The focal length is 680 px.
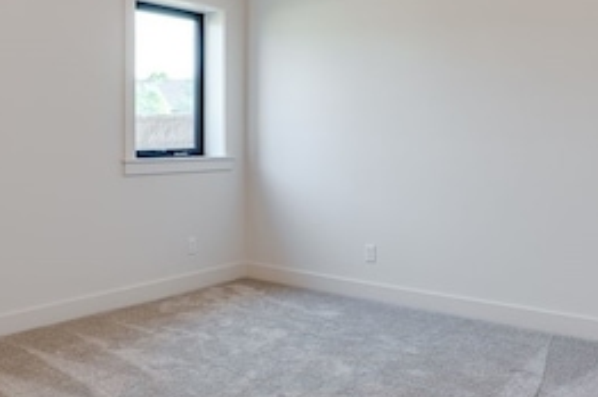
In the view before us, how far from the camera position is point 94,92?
13.5ft

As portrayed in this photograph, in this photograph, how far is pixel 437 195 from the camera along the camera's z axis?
4.30 meters

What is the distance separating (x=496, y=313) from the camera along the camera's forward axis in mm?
4111

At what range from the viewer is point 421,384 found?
123 inches

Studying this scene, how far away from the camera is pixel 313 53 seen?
478 centimetres

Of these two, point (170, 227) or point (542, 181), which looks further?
point (170, 227)

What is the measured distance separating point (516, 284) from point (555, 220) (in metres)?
0.44

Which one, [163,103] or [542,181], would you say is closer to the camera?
[542,181]

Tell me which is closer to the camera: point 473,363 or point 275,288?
point 473,363

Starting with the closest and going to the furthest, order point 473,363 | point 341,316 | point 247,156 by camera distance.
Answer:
point 473,363
point 341,316
point 247,156

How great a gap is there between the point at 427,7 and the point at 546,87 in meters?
0.90

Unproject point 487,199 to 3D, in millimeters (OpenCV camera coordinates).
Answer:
(1115, -9, 4109)

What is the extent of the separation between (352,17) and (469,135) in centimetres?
116

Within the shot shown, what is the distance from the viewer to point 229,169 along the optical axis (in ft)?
16.8

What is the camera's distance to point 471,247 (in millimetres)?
4196

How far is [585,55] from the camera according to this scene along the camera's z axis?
12.1ft

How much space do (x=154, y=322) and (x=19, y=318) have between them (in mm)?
744

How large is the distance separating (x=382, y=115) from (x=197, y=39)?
1561 mm

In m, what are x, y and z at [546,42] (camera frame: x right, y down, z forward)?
(1.39, -0.89, 3.81)

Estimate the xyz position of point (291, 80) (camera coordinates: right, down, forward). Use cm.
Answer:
(-6, -87, 492)

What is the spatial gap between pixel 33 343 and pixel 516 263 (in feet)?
8.91

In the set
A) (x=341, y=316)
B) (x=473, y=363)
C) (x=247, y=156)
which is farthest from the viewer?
(x=247, y=156)

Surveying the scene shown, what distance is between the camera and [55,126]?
3921mm
